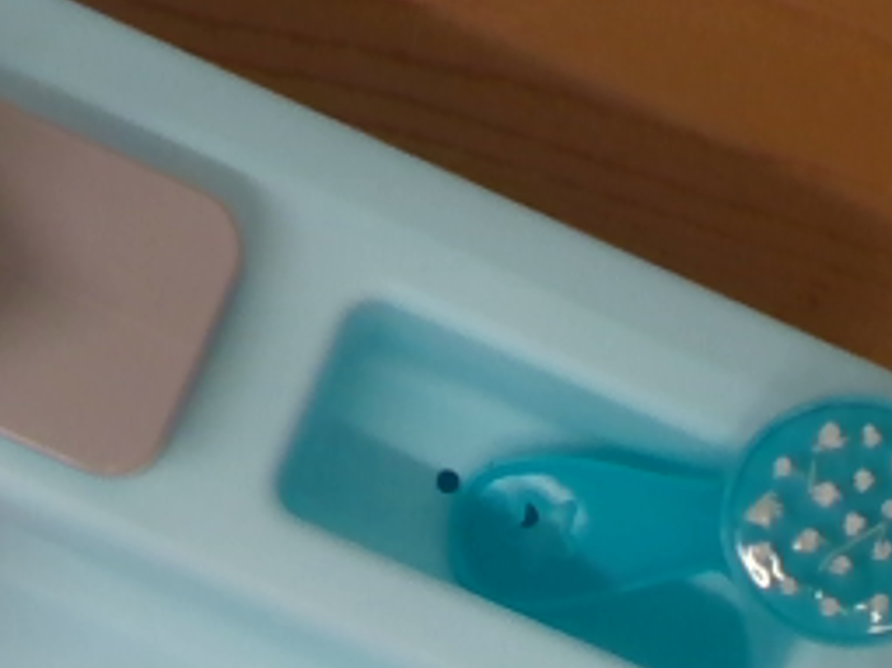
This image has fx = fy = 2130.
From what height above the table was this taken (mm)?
It's 458 millimeters up.
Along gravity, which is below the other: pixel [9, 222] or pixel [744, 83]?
Pixel [744, 83] is lower.
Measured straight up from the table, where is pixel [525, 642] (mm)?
Its height is 101 millimeters.
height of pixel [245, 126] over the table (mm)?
It's 99 millimeters up.
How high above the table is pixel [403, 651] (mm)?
Its height is 101 millimeters.
